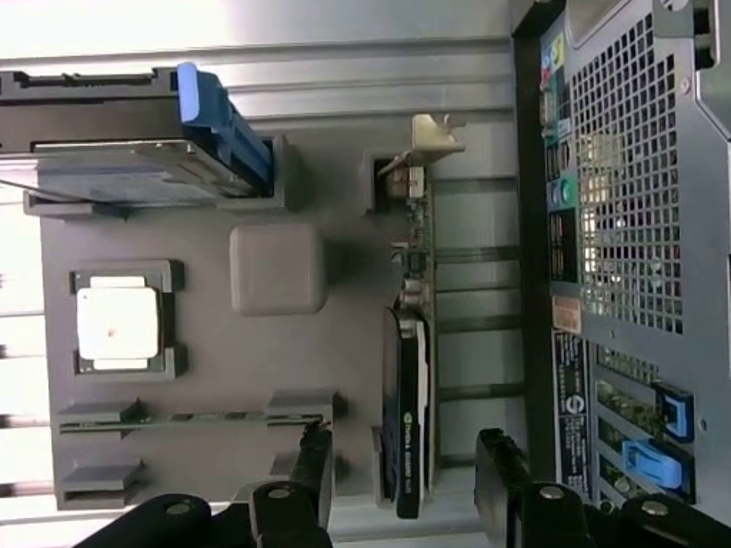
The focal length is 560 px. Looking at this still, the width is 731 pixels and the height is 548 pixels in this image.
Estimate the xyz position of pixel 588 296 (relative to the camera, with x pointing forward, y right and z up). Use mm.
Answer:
(256, 103, -10)

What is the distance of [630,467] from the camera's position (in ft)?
0.658

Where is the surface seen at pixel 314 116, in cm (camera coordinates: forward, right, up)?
(32.1, -2.9, 9.0)

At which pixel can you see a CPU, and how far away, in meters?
[119, 326], 0.299 meters

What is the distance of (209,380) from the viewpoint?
0.317 m

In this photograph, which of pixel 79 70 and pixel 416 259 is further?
pixel 79 70

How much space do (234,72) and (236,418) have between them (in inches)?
7.57

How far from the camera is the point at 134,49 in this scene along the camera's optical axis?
12.55 inches

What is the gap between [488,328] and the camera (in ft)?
1.060

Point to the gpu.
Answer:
(410, 420)

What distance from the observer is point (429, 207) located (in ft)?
0.783

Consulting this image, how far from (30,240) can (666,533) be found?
337 millimetres

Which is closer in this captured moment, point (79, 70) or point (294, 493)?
point (294, 493)

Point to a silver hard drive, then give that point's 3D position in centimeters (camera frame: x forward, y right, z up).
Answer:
[127,163], at (18.8, -7.9, 3.7)

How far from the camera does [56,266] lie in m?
0.313

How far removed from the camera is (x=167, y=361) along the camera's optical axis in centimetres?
30.3

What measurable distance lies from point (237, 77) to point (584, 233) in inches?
8.12

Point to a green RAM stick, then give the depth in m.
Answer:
(190, 420), 0.298 m

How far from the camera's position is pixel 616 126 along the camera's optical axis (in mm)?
223

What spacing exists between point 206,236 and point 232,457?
0.408 ft

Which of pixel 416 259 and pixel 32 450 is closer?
pixel 416 259
